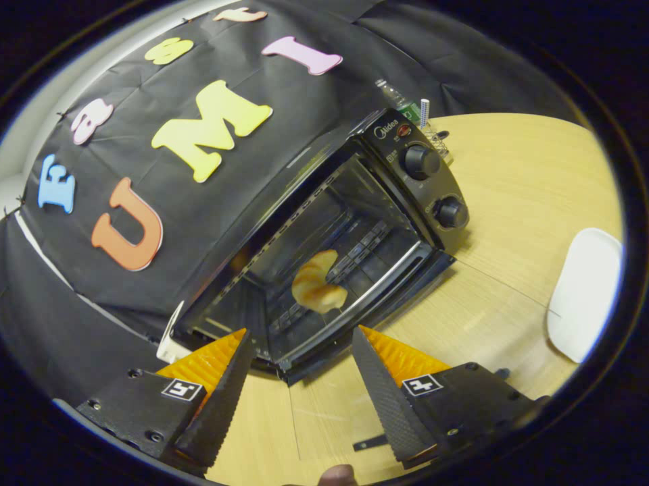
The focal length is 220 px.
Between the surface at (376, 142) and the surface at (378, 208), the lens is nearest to the surface at (376, 142).
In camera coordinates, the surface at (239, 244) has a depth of 0.17 m.
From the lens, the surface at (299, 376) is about 0.23 m away.
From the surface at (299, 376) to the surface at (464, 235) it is 0.31 m.
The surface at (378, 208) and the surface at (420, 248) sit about 0.09 m from each other.
